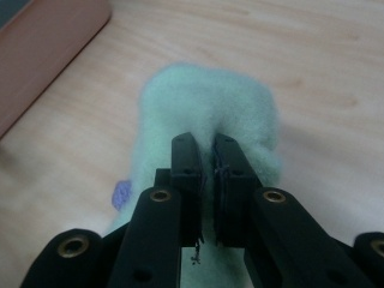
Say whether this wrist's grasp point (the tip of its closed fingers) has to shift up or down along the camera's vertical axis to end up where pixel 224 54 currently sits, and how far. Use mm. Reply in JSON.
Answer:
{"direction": "up", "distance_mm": 90}

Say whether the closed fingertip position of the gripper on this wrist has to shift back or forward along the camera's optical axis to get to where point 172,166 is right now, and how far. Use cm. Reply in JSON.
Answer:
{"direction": "back", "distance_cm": 3.1}

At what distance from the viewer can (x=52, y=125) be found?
233 millimetres

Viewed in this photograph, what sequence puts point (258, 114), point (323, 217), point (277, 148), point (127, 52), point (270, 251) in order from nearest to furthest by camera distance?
point (270, 251) → point (258, 114) → point (323, 217) → point (277, 148) → point (127, 52)

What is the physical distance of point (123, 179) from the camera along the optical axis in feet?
0.66

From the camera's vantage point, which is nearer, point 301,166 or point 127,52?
point 301,166

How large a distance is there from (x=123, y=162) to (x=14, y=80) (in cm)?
12.3

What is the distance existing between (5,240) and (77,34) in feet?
0.65

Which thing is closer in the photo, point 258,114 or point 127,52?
point 258,114

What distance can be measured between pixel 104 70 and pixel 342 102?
211 mm

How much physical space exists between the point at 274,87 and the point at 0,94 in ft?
0.76

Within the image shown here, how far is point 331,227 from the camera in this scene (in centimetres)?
17.0

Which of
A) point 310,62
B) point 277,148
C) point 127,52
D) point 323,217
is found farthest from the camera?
point 127,52

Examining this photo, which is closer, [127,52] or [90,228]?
[90,228]

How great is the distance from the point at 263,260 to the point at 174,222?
26 millimetres

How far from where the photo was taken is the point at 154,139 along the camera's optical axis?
0.348 feet

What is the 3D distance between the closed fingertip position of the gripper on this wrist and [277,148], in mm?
103

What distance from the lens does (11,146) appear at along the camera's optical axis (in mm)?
230

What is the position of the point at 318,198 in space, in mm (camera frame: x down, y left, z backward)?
(36, -84, -178)

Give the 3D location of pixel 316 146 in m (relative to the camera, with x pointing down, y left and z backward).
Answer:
(0.001, -0.089, -0.193)

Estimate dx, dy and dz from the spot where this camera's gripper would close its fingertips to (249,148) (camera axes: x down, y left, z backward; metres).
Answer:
(-0.007, -0.023, -0.003)

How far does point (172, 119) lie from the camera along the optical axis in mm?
104

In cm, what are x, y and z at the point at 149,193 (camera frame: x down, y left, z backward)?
(1.4, 1.2, -7.2)

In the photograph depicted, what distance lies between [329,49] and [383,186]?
11.9cm

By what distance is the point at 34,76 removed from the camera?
0.23 metres

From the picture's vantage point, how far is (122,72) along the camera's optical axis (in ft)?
0.81

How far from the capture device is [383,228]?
0.17m
